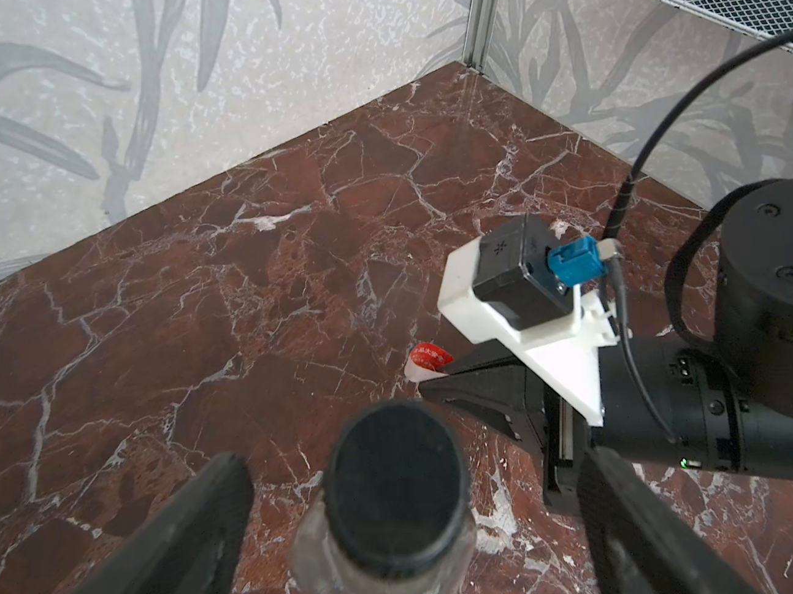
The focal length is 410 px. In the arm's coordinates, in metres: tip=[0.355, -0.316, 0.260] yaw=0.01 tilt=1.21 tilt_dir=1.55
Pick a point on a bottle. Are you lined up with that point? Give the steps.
Bottle: pixel (386, 536)
Spot straight below the gripper: (414, 472)
Offset right in the image ~ -0.006 m
Offset up in the image ~ -0.014 m
Image right, in the arm's axes = (cos(yaw), sin(yaw)) = (cos(0.01), sin(0.01)) = (1.000, 0.010)
Image up, in the arm's axes = (-sin(yaw), cos(yaw)) = (-0.010, 1.000)
Move = offset right * image right + offset up * image up = -0.006 * (1.000, 0.010) + (-0.014) * (-0.010, 1.000) = (-0.006, -0.014) m
New position = tip + move = (0.355, -0.316) + (-0.006, -0.014) = (0.349, -0.330) m
Length of the move = sqrt((-0.006)**2 + (-0.014)**2) = 0.015 m
Lined up (within 0.02 m)? 0.015 < 0.02, so yes
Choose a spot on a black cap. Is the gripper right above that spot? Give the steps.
Black cap: pixel (398, 479)
Spot straight below the gripper: (414, 472)
Offset right in the image ~ -0.004 m
Offset up in the image ~ -0.006 m
Image right, in the arm's axes = (cos(yaw), sin(yaw)) = (cos(0.01), sin(0.01)) = (1.000, 0.010)
Image up, in the arm's axes = (-sin(yaw), cos(yaw)) = (-0.010, 1.000)
Move = offset right * image right + offset up * image up = -0.004 * (1.000, 0.010) + (-0.006) * (-0.010, 1.000) = (-0.004, -0.006) m
New position = tip + move = (0.355, -0.316) + (-0.004, -0.006) = (0.351, -0.322) m
Length of the move = sqrt((-0.004)**2 + (-0.006)**2) = 0.007 m
Lined up (within 0.02 m)? 0.007 < 0.02, so yes
